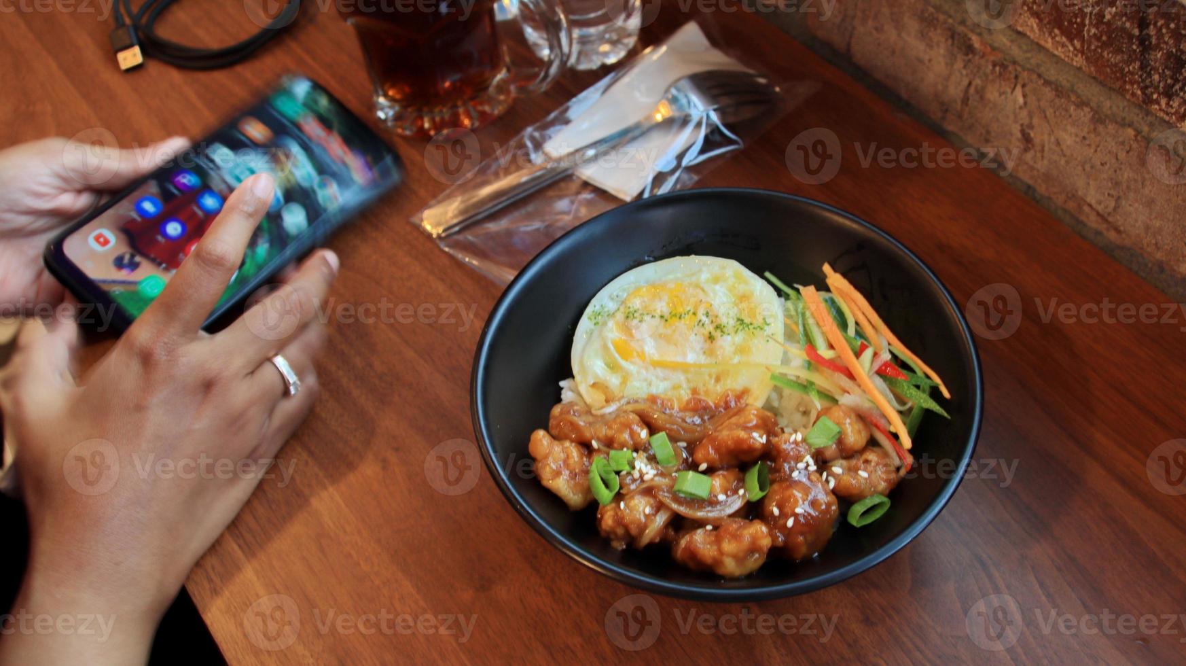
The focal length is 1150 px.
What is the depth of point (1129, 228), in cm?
49.8
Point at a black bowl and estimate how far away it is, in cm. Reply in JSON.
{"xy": [759, 246], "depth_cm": 48.7}
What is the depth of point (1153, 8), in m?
0.44
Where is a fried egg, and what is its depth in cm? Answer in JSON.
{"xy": [678, 333], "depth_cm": 47.2}
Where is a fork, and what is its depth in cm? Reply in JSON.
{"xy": [674, 106], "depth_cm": 55.9}
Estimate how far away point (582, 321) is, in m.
0.48
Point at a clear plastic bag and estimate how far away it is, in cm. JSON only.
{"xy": [615, 165], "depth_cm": 55.8}
